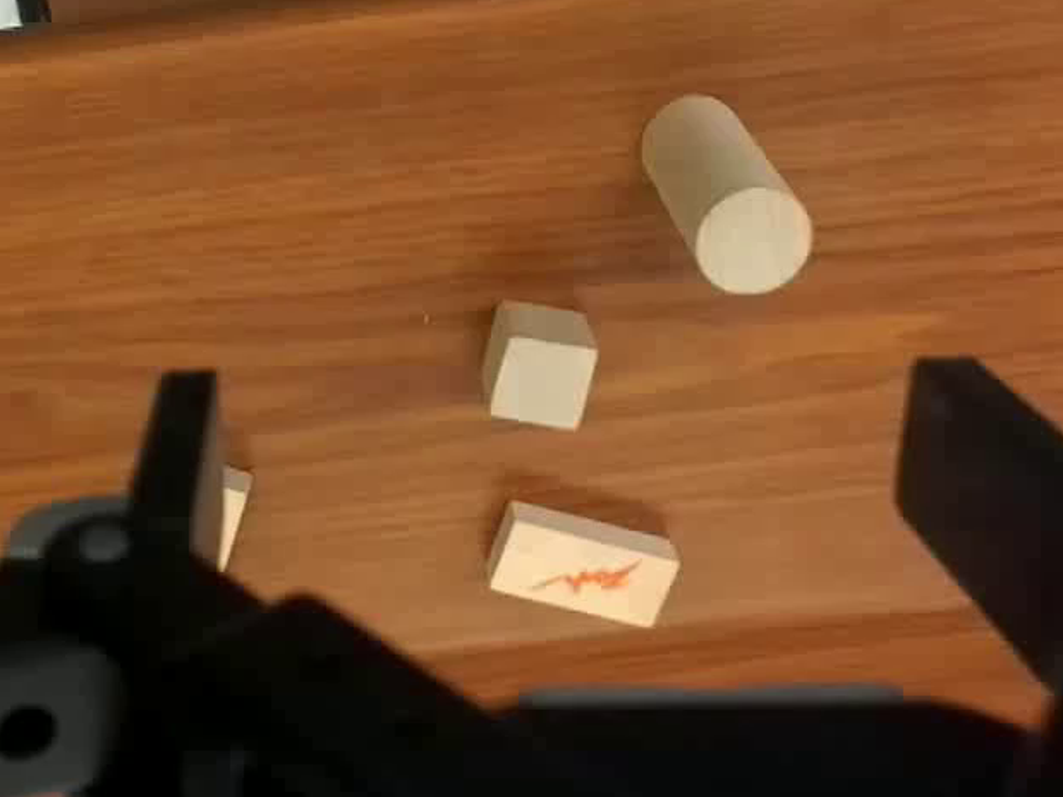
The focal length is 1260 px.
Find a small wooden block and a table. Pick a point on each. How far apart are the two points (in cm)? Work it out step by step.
Small wooden block: pixel (541, 368), depth ≈ 40.1 cm
Table: pixel (200, 220), depth ≈ 40.8 cm
Difference across the image ≈ 11.9 cm
Depth difference = 40.8 − 40.1 = 0.7 cm
Total distance = √(difference across the image² + depth difference²) = √(11.9² + 0.7²) = 11.9 cm
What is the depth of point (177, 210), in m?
0.407
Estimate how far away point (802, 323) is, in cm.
41.6
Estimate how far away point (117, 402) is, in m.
0.433
